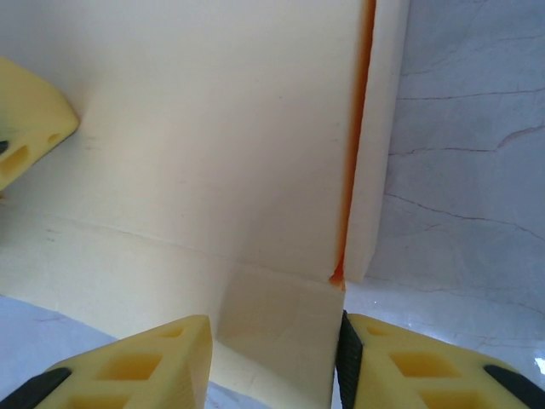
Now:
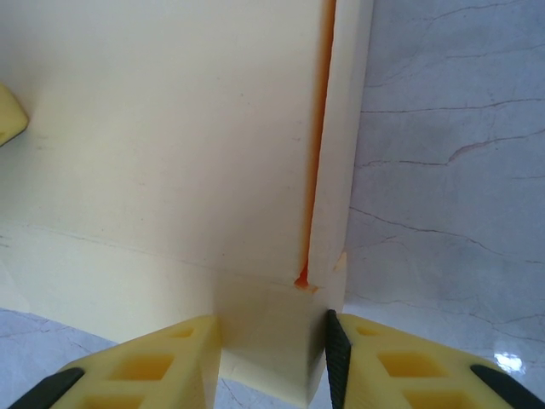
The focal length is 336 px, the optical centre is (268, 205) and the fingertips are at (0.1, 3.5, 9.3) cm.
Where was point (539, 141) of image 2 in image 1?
out of view
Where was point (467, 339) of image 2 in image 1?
[515, 329]
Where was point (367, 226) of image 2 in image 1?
[410, 214]
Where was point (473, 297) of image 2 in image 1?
[522, 287]
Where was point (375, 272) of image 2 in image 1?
[418, 260]
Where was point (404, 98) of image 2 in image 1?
[451, 84]
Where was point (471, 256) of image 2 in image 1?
[521, 244]
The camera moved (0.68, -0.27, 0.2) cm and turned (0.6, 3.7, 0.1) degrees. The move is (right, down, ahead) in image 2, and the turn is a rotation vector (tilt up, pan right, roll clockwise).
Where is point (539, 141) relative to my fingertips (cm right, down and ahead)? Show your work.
Same point in image 1: out of view, so can't triangulate
Estimated depth: about 9.0 cm
Right of the camera = (x - centre x) * depth / focal length = (539 - 268) * 9.0 / 336 = 7.3 cm
Down from the camera = (y - centre y) * depth / focal length = (141 - 205) * 9.0 / 336 = -1.7 cm
Offset = (right, down, depth) - fingertips = (7.3, -1.7, 9.0) - (0.1, 3.5, 9.3) = (7.2, -5.2, -0.3) cm
Between the fingers? no
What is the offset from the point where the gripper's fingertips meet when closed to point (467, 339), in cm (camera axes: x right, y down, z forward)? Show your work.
Same point in image 1: (515, 329)
Lens distortion: small
Without the rotation = (515, 329) rotated by (-0.6, -3.7, -0.1) degrees = (484, 327)
Parallax in x = 484 - 467 = 17 px
Pixels from centre = 484 - 268 = 216 px
Depth = (focal length * move right - pixels from centre * move ahead) / parallax = (336 * 0.68 - 216 * 0.2) / 17 = (228.48 - 43.2) / 17 = 185.28 / 17 = 10.9 cm
Right of the camera = (x - centre x) * depth / focal length = (467 - 268) * 10.9 / 336 = 6.5 cm
Down from the camera = (y - centre y) * depth / focal length = (339 - 205) * 10.9 / 336 = 4.3 cm
Offset = (right, down, depth) - fingertips = (6.5, 4.3, 10.9) - (0.1, 3.5, 9.3) = (6.4, 0.8, 1.6) cm
Between the fingers? no
